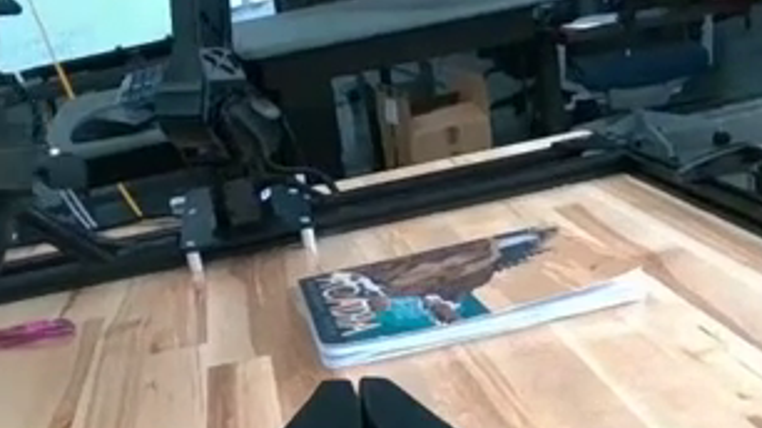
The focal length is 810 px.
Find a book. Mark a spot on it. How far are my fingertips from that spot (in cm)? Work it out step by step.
Where the fingertips would meet: at (366, 408), depth ~ 10.9 cm
Book: at (466, 292), depth ~ 56.2 cm
Forward = object depth - fingertip depth = 56.2 - 10.9 = 45.3 cm
Right of the fingertips ~ 11.4 cm
Down from the fingertips ~ -0.3 cm
Straight-line distance = sqrt(forward**2 + right**2 + down**2) = sqrt(45.3**2 + 11.4**2 + (-0.3)**2) = 46.7 cm
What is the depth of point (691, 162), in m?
0.669
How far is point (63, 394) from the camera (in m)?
0.546
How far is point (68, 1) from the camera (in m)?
2.967
